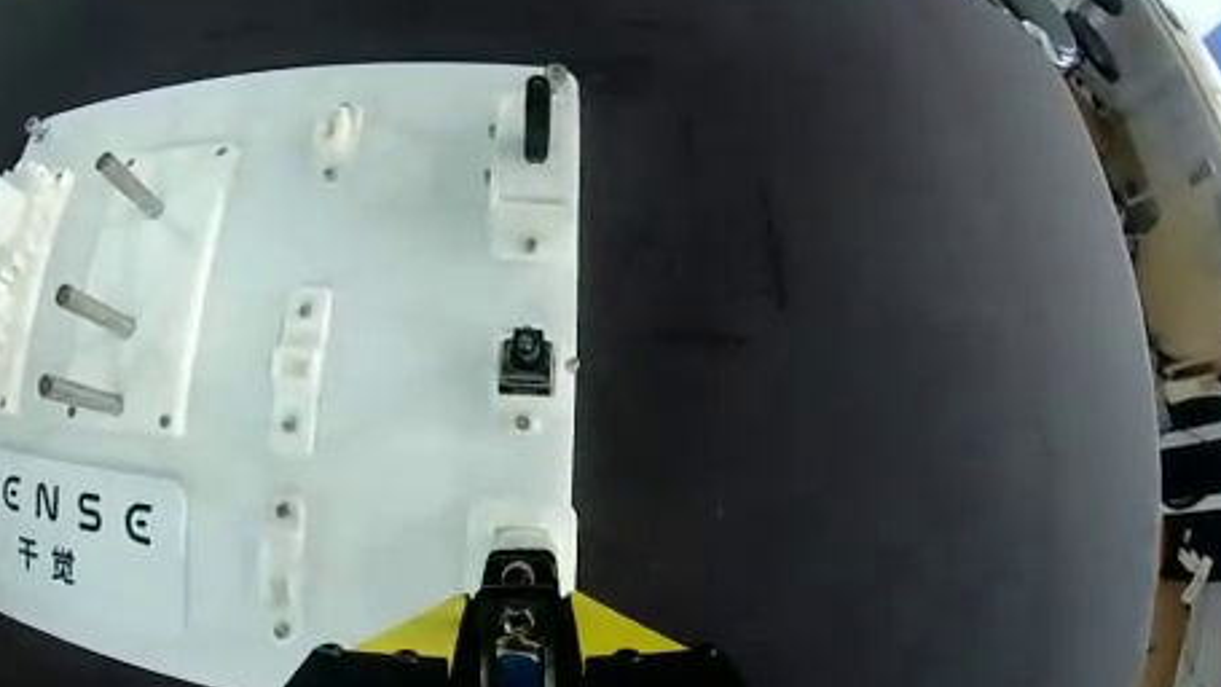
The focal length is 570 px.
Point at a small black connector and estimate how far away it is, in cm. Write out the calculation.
Pixel: (524, 358)
Edge pixels: (527, 326), (527, 393)
Apparent size = 393 - 326 = 67 px
Real size ≈ 2.0 cm
Depth = focal length * real size / apparent size = 570 * 2.0 / 67 = 17.0 cm
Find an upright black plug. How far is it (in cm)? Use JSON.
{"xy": [540, 122], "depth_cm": 16.0}
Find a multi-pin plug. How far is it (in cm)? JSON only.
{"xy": [513, 680], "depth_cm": 8.9}
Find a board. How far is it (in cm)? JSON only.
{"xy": [417, 307], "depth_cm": 19.0}
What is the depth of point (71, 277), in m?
0.181
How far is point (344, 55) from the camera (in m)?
0.216
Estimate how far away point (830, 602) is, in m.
0.192
